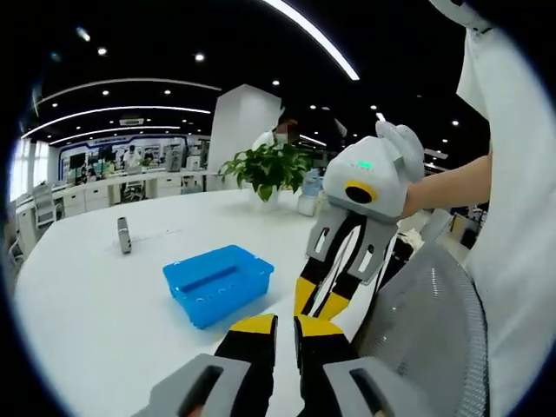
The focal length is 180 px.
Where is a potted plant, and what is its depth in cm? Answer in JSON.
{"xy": [274, 167], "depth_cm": 72.6}
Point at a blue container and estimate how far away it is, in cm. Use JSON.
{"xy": [215, 282], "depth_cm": 31.6}
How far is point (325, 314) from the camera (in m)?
0.154
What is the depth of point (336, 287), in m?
0.157
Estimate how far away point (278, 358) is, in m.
0.192
